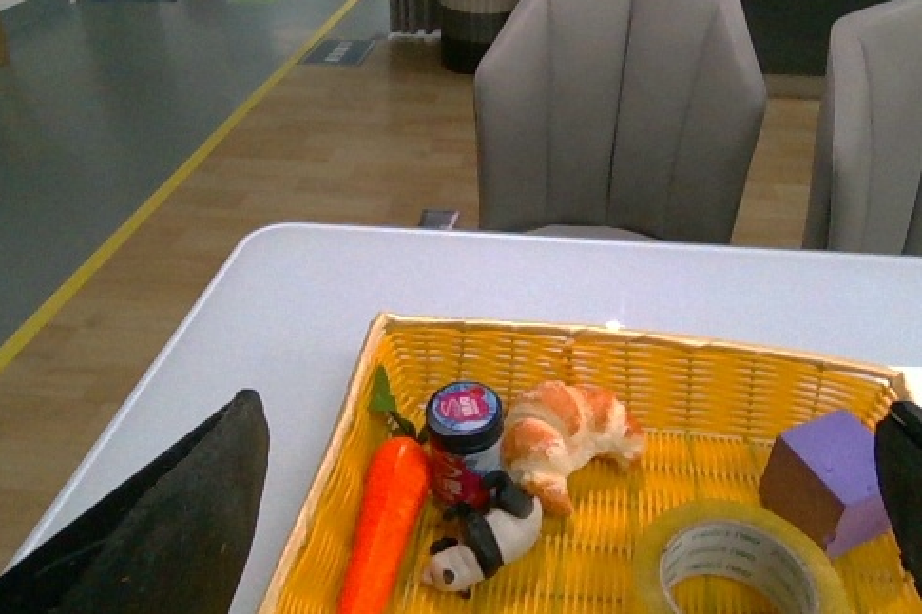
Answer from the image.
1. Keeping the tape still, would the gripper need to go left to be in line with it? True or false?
false
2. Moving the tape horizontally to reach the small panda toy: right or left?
left
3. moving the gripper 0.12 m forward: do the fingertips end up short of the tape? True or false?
true
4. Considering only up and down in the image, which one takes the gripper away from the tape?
up
